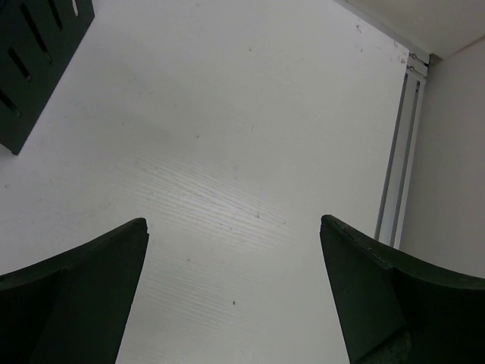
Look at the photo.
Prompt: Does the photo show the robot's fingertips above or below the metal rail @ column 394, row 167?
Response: below

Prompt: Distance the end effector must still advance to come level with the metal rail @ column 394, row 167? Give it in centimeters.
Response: 25 centimeters

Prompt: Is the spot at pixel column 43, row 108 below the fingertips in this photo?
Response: no

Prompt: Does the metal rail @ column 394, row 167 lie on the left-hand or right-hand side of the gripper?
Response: right

